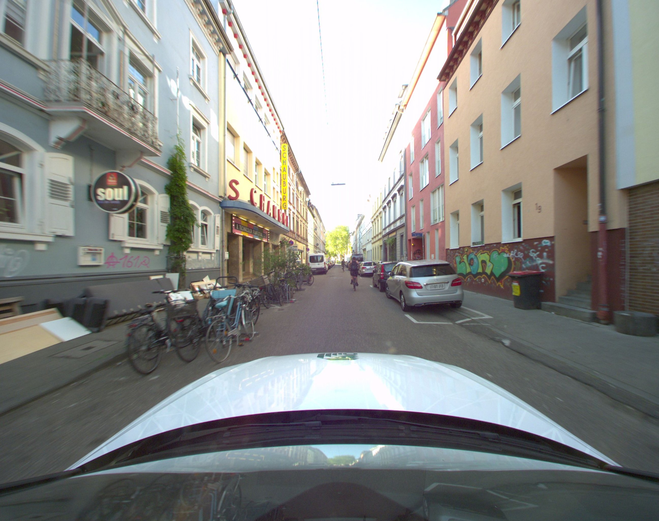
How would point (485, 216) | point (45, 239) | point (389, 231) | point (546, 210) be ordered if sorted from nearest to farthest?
1. point (45, 239)
2. point (546, 210)
3. point (485, 216)
4. point (389, 231)

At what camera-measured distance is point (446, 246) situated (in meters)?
13.1

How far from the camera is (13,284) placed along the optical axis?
176 inches

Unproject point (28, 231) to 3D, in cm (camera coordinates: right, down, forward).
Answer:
(-604, -53, 487)

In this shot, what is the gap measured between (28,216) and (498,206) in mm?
12578

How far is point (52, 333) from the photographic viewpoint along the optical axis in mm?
4484

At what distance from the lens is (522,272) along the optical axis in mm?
6869

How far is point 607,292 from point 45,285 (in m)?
11.6

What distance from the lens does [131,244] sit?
22.8 feet

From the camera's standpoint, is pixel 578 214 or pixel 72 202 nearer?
pixel 72 202

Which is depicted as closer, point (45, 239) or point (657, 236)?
point (657, 236)

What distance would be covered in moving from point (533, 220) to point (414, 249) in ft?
41.6

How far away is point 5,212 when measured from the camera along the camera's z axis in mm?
4598

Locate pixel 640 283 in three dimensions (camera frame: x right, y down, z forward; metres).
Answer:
(5.97, 0.46, 4.81)

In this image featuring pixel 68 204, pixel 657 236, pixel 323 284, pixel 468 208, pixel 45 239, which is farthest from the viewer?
pixel 323 284

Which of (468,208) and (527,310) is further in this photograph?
(468,208)

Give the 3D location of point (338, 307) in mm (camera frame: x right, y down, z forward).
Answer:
(123, 1538, 7906)

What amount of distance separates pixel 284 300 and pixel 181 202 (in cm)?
500

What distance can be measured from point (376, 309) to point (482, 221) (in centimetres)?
644

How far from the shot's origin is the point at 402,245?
2349 cm

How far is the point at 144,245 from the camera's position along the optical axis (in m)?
7.41

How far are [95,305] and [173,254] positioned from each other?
3.83 meters

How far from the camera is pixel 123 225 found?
678cm
